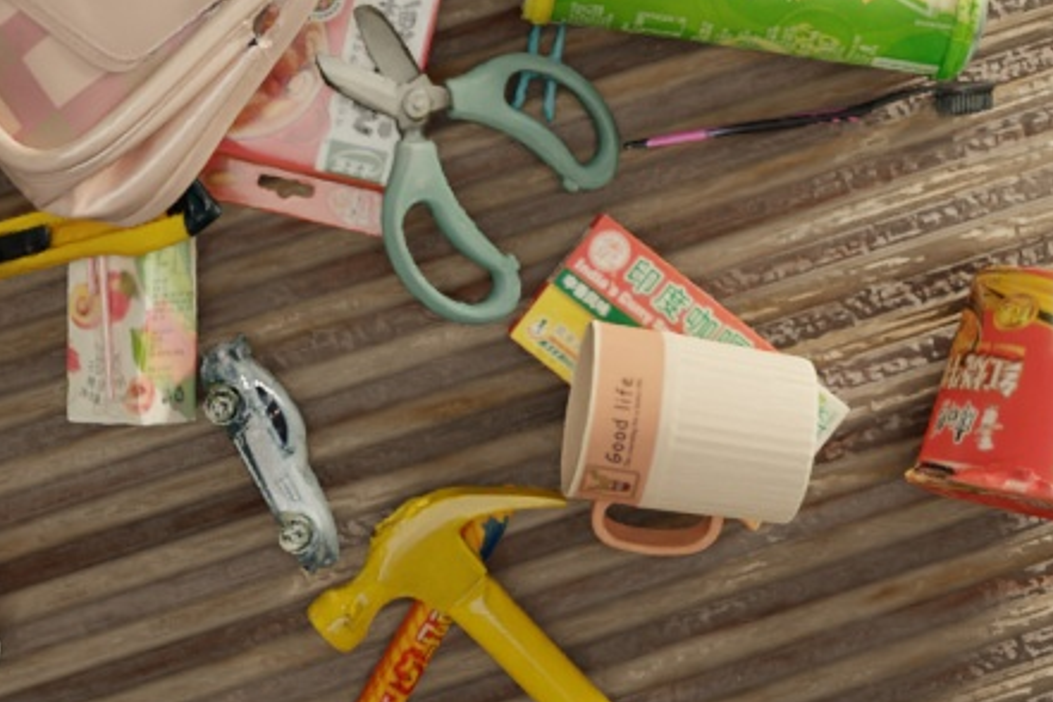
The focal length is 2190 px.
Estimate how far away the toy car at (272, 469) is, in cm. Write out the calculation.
Edge pixels: (214, 346), (337, 563)
Actual size ≈ 12.1 cm
Apparent size = sqrt((337 - 214)^2 + (563 - 346)^2) = 249 px
Depth = focal length * actual size / apparent size = 2190 * 12.1 / 249 = 106.4 cm
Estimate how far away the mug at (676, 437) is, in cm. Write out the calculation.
Edge pixels: (562, 441), (819, 441)
Actual size ≈ 12.1 cm
Apparent size = 819 - 562 = 257 px
Depth = focal length * actual size / apparent size = 2190 * 12.1 / 257 = 103.1 cm
